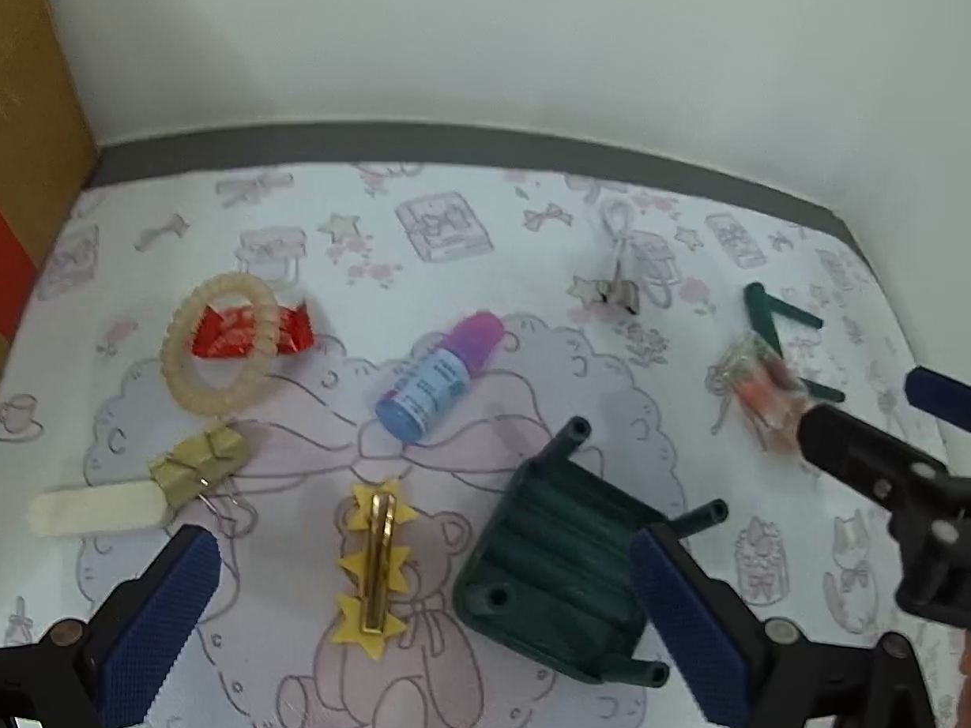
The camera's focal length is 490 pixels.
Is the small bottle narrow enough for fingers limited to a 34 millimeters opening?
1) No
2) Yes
2
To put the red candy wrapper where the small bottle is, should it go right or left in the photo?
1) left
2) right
2
